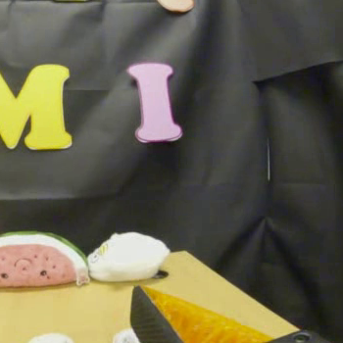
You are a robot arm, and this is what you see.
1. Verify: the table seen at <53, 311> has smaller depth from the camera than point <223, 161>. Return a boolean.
true
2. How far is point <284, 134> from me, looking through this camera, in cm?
111.6 cm
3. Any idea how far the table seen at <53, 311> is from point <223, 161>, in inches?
32.6 in
